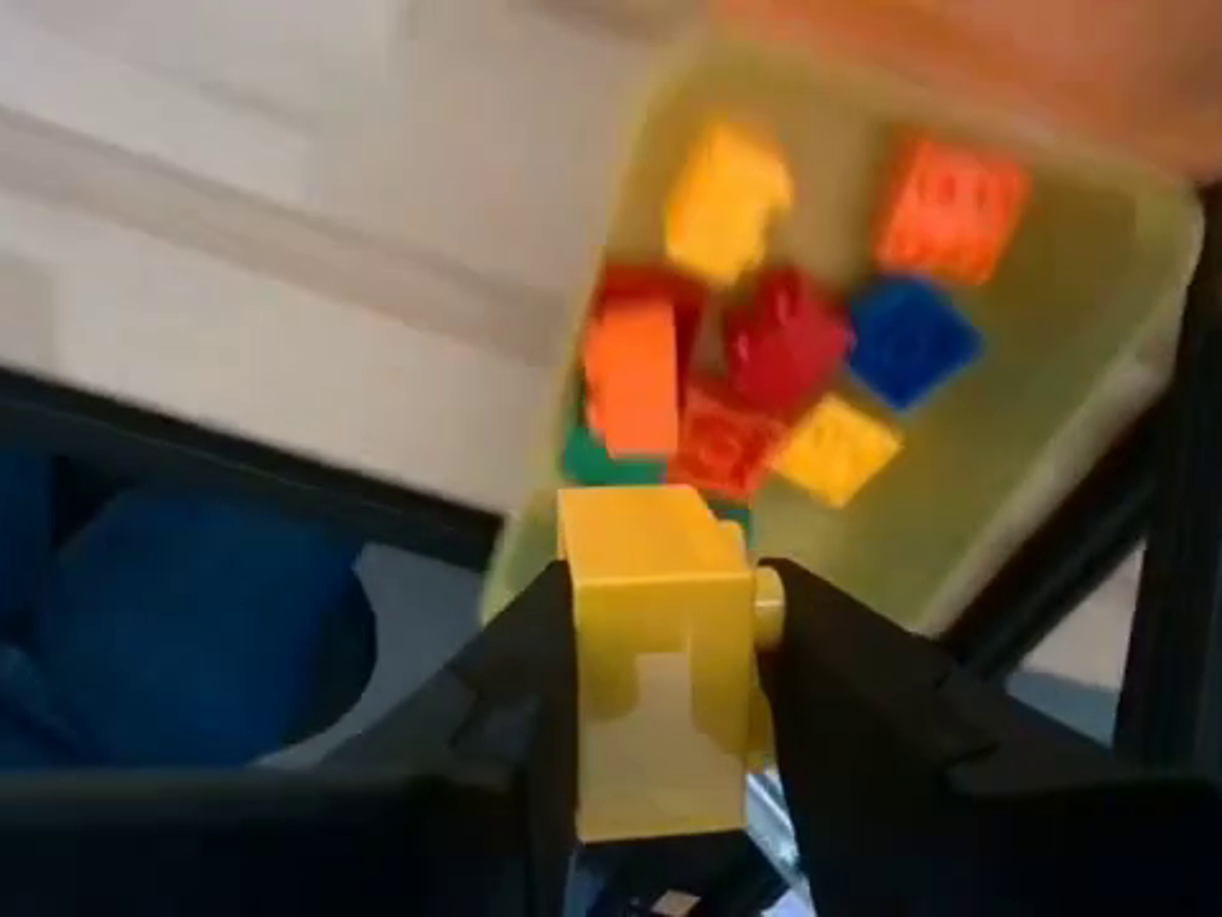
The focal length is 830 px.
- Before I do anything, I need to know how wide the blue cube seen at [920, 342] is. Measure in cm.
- around 3.3 centimeters
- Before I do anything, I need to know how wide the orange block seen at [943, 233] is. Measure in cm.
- around 3.3 centimeters
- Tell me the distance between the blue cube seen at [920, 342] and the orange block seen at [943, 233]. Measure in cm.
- around 3.4 centimeters
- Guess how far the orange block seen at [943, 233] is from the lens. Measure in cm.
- around 22.2 centimeters
